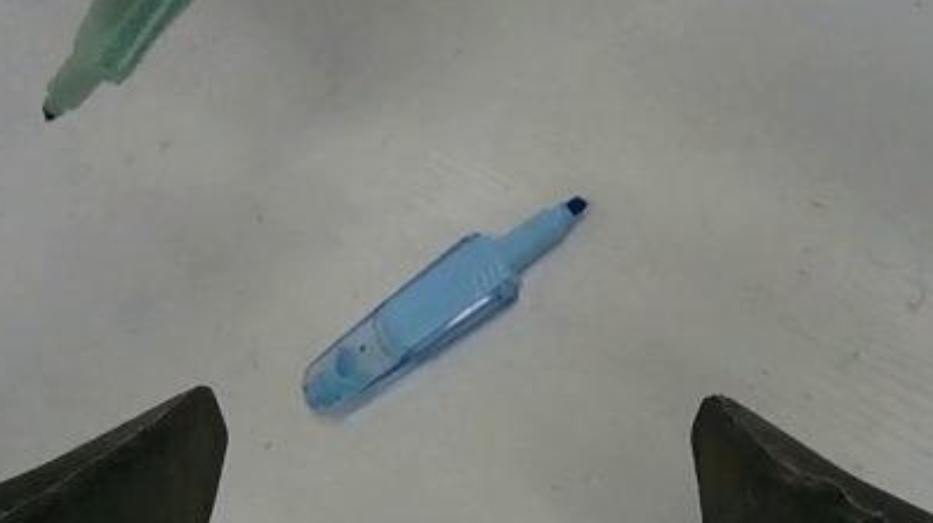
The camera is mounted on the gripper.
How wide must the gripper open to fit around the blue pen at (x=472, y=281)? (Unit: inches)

I'd put it at 1.0 inches.

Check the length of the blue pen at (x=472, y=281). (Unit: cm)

It measures roughly 11.6 centimetres.

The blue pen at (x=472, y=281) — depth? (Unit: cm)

Around 30.2 centimetres.

